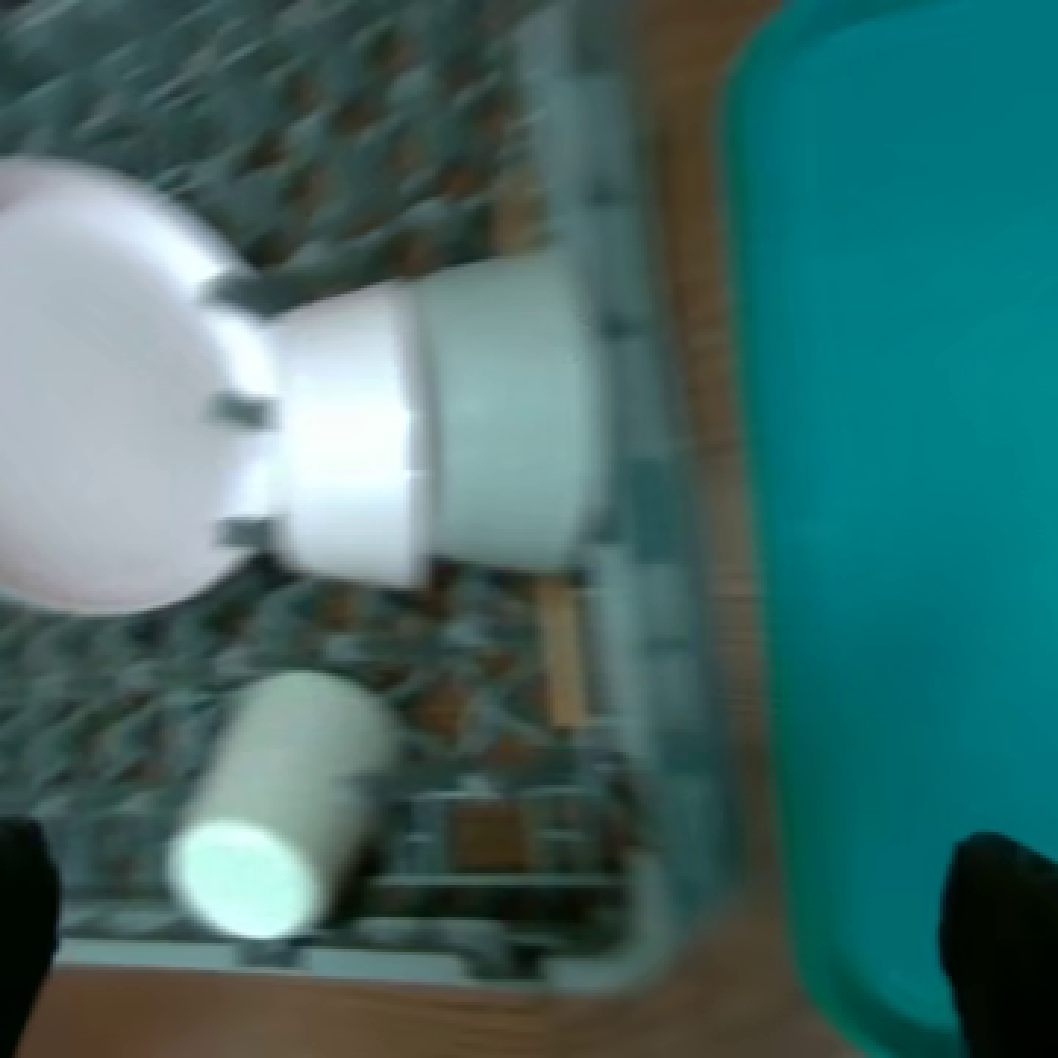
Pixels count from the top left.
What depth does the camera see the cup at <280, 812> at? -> Close to 0.356 m.
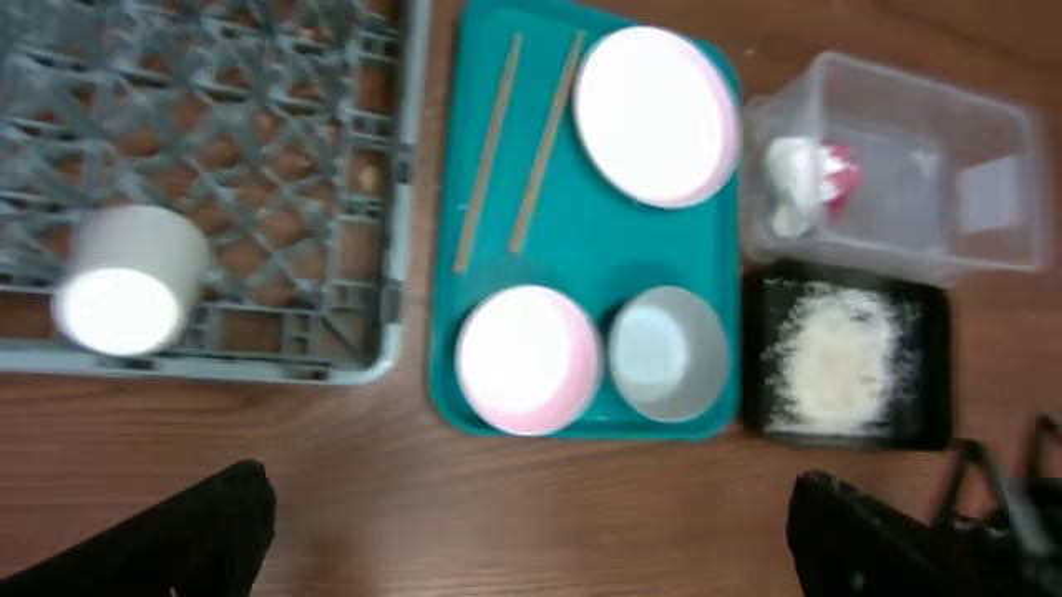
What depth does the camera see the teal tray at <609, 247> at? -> Close to 0.523 m.
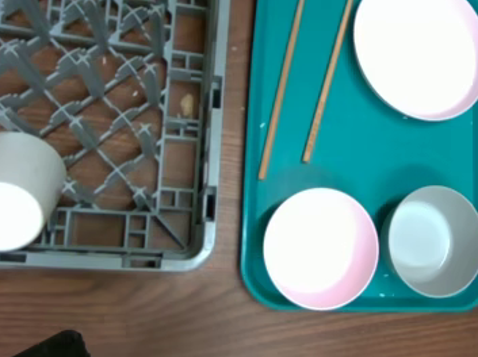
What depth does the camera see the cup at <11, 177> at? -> Close to 0.315 m.
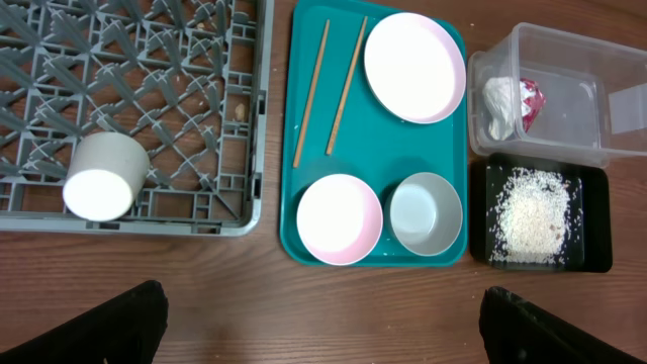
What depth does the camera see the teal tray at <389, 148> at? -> Close to 0.520 m.
